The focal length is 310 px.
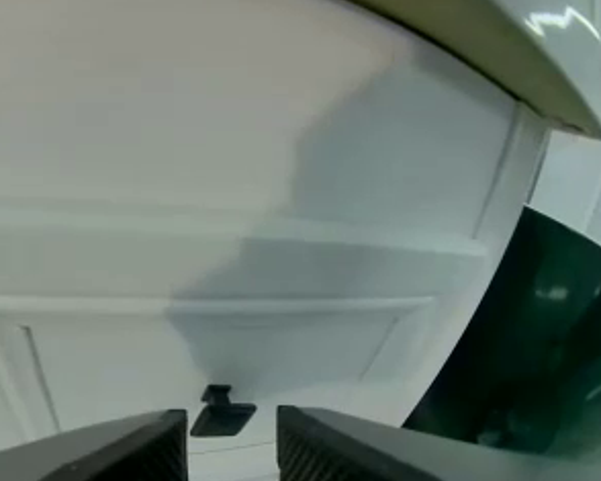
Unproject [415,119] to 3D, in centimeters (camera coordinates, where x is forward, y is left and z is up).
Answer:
(14.1, -5.5, 5.6)

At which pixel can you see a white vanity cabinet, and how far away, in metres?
(201, 305), 0.121 metres

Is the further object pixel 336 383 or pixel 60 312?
pixel 336 383

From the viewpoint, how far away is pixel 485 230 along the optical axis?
20.0 cm

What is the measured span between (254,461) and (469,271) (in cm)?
20.9

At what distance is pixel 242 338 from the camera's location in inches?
5.46

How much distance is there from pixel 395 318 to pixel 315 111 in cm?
12.8

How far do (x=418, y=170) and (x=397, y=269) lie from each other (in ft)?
0.17

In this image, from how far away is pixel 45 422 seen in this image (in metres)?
0.11

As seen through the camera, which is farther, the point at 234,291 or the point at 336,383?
the point at 336,383

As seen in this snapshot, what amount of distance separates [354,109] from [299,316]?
9.6 cm

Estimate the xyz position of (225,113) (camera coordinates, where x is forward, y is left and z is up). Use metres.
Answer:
(0.103, 0.025, 0.045)

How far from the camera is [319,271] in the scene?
14.1cm

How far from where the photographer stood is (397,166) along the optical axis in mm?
147

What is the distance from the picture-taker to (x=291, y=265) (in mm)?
132

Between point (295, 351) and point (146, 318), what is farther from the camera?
point (295, 351)

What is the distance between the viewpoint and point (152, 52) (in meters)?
0.08

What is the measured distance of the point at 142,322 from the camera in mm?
112
